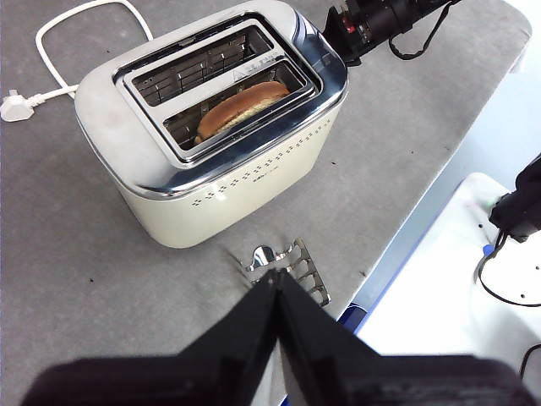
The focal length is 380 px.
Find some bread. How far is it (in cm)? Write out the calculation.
Position in the image: (241, 106)
Edge pixels: (230, 96), (243, 119)
Span in pixels = √((243 − 230)² + (119 − 96)²) = 26 px
Real span ≈ 2.5 cm
Distance from the camera = focal length × real span / span in pixels = 380 × 2.5 / 26 = 36.5 cm
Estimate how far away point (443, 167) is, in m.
0.576
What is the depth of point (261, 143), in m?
0.341
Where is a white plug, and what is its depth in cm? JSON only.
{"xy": [15, 109], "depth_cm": 49.5}
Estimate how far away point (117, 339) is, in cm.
42.8
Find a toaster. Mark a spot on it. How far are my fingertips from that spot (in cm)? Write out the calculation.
Where the fingertips would meet: pixel (276, 280), depth ≈ 13.3 cm
Toaster: pixel (141, 105), depth ≈ 33.8 cm
Forward = object depth − fingertip depth = 33.8 − 13.3 = 20.5 cm
Right of the fingertips ≈ -11.9 cm
Down from the fingertips ≈ -11.3 cm
Distance = √(forward² + right² + down²) = √(20.5² + (-11.9)² + (-11.3)²) = 26.3 cm
